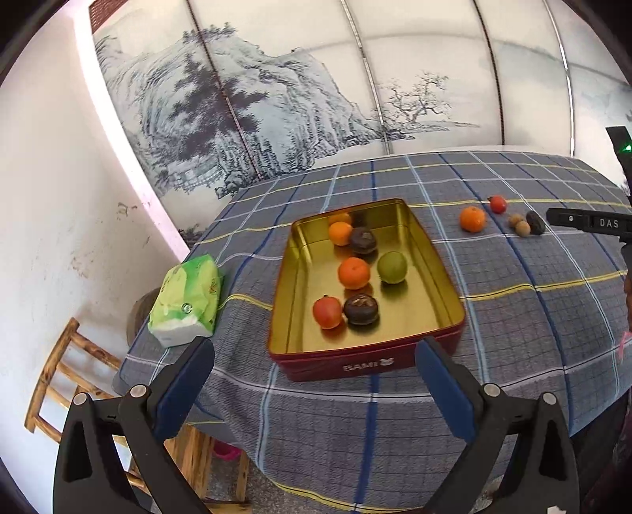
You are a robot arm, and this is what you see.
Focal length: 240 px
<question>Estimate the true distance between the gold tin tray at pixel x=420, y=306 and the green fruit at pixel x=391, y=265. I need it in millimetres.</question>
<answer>57</answer>
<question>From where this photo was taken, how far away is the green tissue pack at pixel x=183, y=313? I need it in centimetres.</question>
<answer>29</answer>
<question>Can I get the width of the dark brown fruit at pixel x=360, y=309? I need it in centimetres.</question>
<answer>4</answer>
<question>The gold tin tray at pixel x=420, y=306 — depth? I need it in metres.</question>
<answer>0.25</answer>
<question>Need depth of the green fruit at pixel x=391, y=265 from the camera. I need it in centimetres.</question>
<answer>27</answer>
